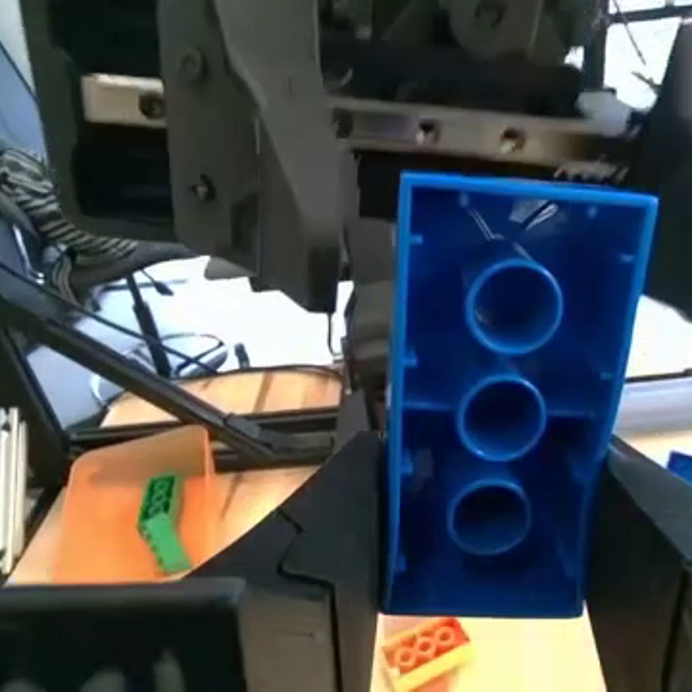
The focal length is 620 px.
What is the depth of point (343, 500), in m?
0.078
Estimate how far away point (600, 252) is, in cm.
8.5
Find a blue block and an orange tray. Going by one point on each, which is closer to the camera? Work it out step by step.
Blue block: pixel (521, 250), depth ≈ 8.4 cm
Orange tray: pixel (102, 548), depth ≈ 56.0 cm
Compare the depths: 8.4 < 56.0
Closer to the camera: blue block
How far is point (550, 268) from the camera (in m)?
0.087
